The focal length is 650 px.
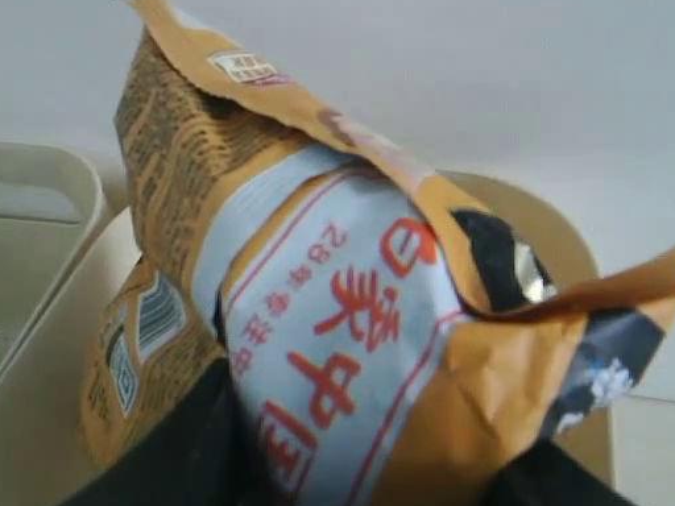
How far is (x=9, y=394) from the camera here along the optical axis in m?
0.212

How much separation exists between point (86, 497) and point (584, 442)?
12.8 centimetres

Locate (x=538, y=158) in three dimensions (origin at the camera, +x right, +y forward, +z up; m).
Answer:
(0.070, 0.225, 0.033)

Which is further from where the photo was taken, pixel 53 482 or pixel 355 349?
pixel 53 482

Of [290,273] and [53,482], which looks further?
[53,482]

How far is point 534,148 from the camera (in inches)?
8.73

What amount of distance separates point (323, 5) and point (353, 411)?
0.149 metres

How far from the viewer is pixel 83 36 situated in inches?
9.06

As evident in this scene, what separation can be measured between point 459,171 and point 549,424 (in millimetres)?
171

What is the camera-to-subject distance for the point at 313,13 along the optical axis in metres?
0.199

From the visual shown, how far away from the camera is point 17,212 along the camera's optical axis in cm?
33.9

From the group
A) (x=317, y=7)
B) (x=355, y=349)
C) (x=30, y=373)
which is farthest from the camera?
(x=30, y=373)

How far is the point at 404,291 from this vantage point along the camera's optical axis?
8.0 cm

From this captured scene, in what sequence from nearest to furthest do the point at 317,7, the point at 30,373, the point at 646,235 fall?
the point at 317,7, the point at 30,373, the point at 646,235

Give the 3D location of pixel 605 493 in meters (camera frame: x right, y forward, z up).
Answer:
(0.030, 0.075, -0.027)

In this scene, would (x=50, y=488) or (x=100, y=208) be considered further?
(x=100, y=208)

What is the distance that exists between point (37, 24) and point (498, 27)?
16.0 centimetres

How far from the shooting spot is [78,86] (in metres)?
0.253

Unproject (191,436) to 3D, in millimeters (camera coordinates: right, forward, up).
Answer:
(-19, 88, -24)

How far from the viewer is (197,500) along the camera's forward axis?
7.9cm

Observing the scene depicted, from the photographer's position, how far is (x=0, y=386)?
0.210 metres

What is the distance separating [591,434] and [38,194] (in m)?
0.271

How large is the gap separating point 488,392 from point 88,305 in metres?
0.198
